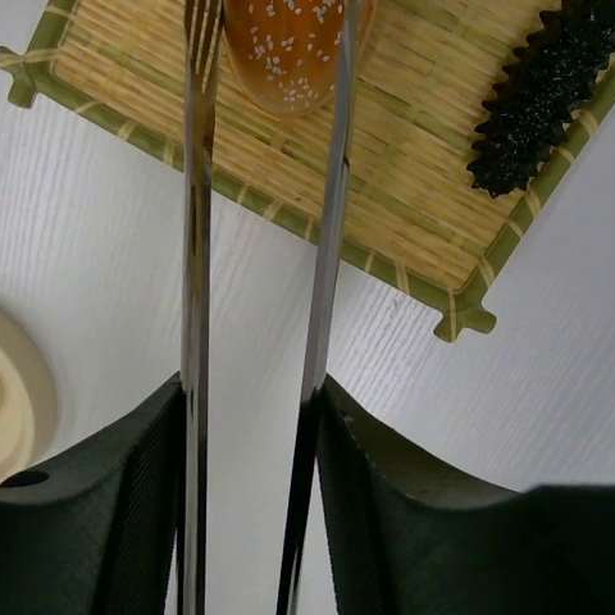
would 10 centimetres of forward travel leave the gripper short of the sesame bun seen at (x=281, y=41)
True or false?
False.
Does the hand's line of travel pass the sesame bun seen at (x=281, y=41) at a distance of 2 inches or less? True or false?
False.
